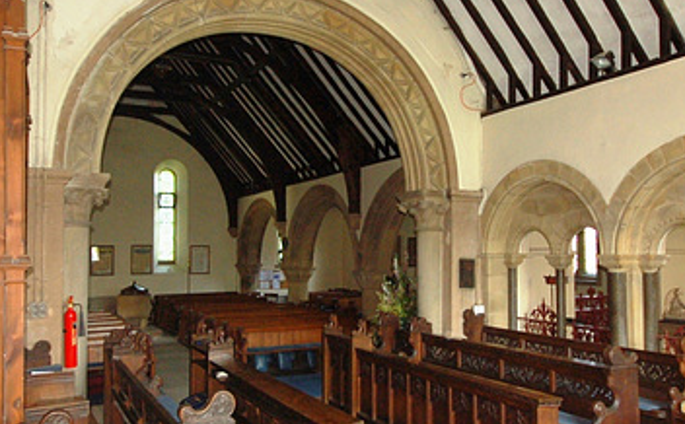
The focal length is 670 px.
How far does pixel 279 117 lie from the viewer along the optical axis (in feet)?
43.0

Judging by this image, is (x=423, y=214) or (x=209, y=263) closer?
(x=423, y=214)

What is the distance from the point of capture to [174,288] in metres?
18.0

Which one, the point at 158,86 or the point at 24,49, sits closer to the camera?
the point at 24,49

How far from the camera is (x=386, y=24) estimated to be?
26.8 feet

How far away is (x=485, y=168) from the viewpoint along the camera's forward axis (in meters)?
8.61

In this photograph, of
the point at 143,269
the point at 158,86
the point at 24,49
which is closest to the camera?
the point at 24,49

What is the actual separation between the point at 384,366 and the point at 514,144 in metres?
3.63

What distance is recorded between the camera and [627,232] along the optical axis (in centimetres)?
667

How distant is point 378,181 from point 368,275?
170cm

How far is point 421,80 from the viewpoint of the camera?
8.36 m

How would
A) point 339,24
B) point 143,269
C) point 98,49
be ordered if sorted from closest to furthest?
point 98,49 < point 339,24 < point 143,269

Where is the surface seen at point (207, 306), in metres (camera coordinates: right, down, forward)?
(-2.41, 1.70, 12.38)

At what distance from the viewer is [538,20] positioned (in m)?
7.31

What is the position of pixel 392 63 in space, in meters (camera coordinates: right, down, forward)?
(0.63, -1.84, 8.31)

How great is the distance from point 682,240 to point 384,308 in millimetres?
7025

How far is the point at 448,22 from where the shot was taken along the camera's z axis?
8311 mm

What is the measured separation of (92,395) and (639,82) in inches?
271

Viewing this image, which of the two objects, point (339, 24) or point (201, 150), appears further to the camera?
point (201, 150)

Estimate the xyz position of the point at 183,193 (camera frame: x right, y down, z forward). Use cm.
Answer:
(-416, -50, 1819)

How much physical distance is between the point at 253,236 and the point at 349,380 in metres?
11.5

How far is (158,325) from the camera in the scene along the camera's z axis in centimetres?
1574

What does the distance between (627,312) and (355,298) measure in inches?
269
